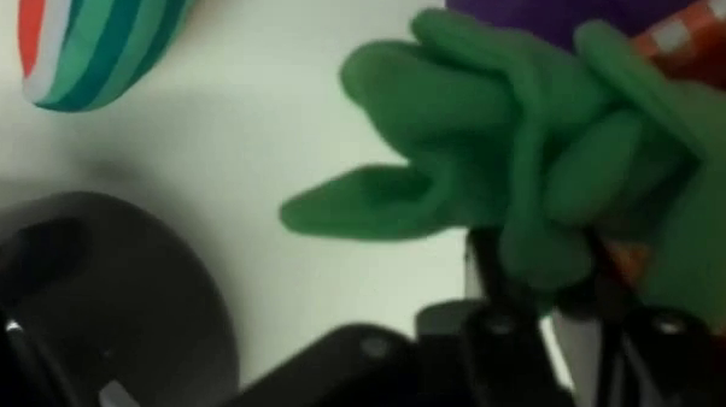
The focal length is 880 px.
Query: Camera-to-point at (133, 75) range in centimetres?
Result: 27.5
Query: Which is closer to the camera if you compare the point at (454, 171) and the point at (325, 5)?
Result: point at (454, 171)
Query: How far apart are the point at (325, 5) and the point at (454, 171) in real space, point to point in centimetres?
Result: 13.4
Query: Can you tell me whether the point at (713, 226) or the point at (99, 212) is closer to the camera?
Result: point at (713, 226)
